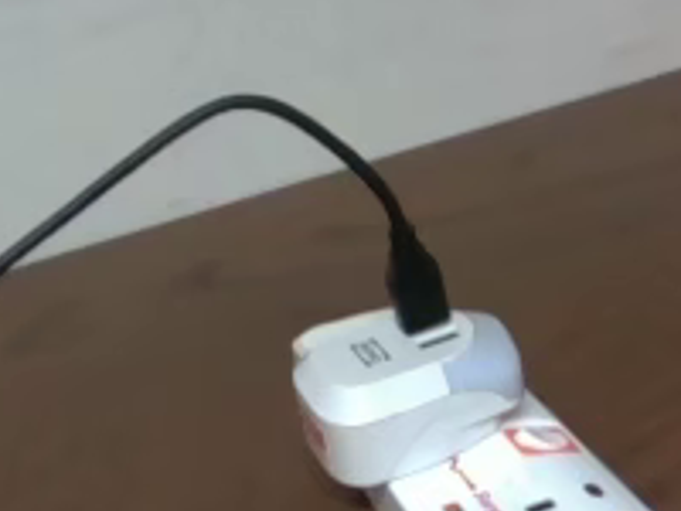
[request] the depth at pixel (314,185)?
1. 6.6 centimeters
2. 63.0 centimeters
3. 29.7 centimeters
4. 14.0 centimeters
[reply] 2
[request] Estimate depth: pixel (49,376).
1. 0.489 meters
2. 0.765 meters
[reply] 1
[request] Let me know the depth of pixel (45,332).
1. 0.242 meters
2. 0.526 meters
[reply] 2
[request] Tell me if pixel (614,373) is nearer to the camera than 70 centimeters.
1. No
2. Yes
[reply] 2
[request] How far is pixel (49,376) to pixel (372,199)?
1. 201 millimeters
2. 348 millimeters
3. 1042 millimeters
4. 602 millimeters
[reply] 1
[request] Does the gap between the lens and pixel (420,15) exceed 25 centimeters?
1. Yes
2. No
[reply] 1
